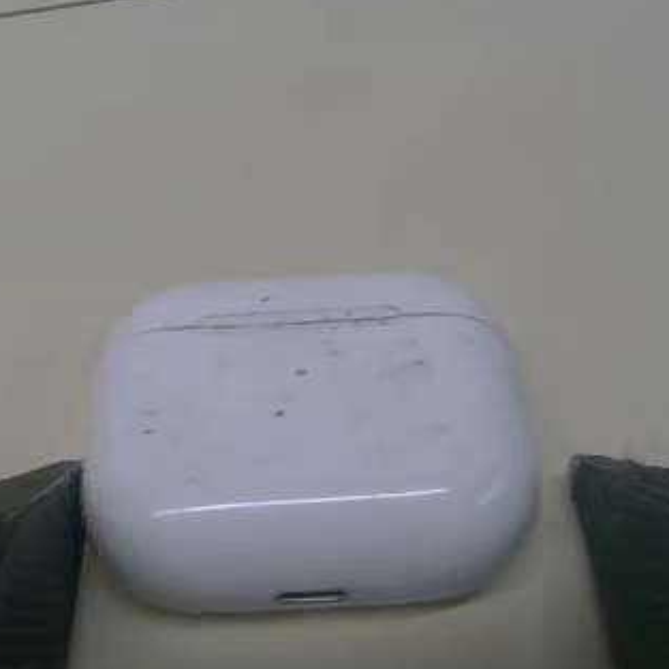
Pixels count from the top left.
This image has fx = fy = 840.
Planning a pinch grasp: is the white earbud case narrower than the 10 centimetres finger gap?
Yes.
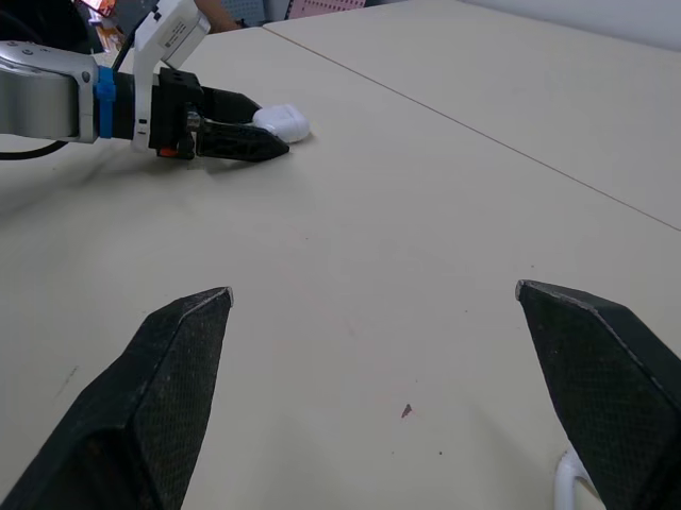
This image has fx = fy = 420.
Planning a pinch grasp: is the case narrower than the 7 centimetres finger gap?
Yes.
